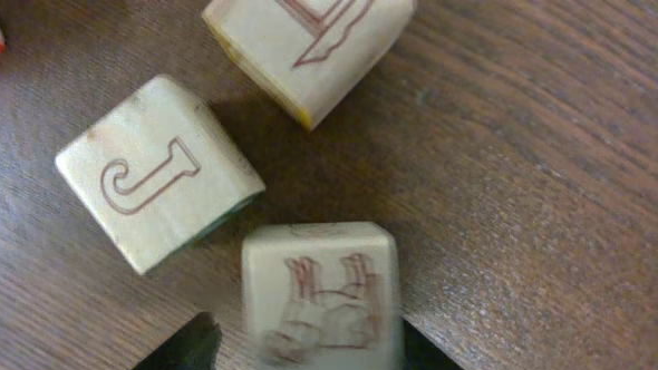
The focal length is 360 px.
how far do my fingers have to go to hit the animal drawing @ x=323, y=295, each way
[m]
0.006 m right, then 0.023 m up, then 0.013 m back.

